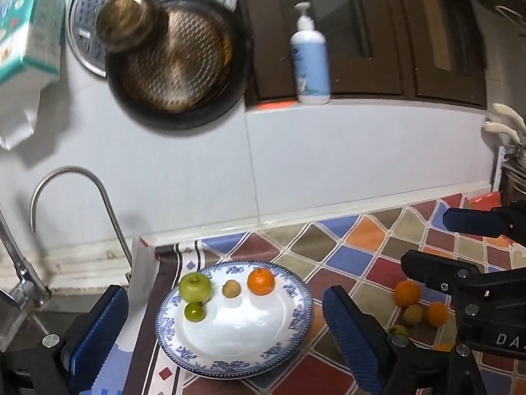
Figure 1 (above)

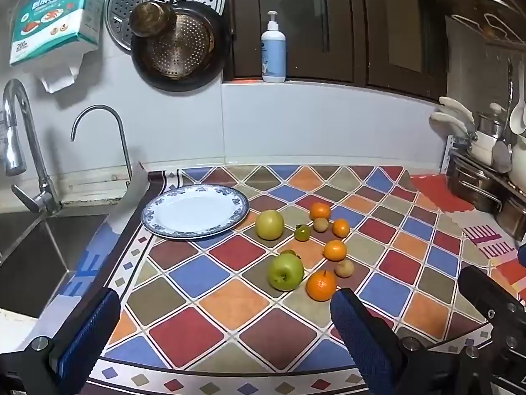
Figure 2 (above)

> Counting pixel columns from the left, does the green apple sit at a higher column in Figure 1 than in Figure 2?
no
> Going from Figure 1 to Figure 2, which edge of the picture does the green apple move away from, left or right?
left
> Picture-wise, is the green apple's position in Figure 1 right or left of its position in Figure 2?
left
